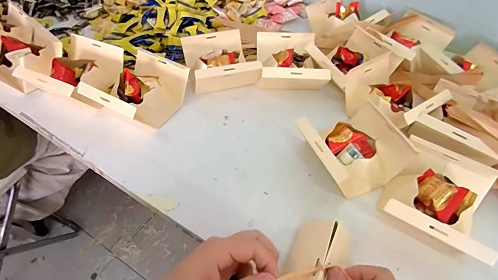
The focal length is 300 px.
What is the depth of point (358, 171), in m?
0.45
